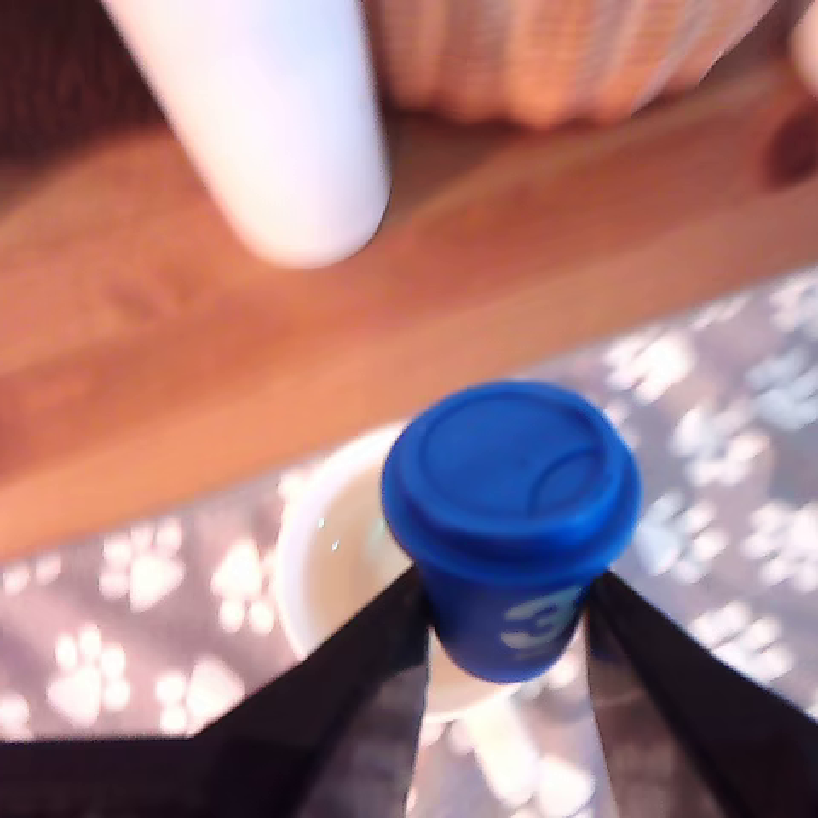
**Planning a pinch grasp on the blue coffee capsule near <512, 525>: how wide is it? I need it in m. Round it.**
Close to 0.03 meters.

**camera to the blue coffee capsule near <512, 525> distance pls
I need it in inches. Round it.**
4 inches, roughly.

